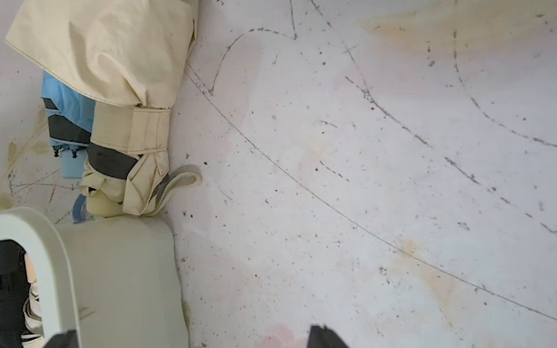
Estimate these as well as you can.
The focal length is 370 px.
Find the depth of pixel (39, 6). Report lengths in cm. roughly 18.9 cm
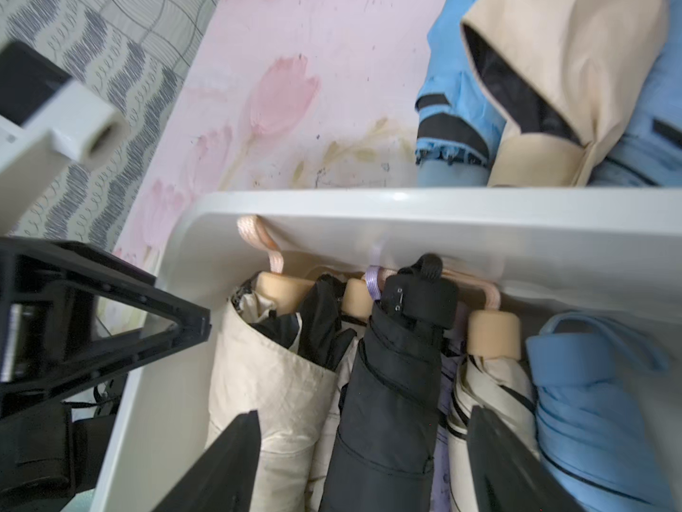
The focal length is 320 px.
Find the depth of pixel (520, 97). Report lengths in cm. roughly 16.6 cm
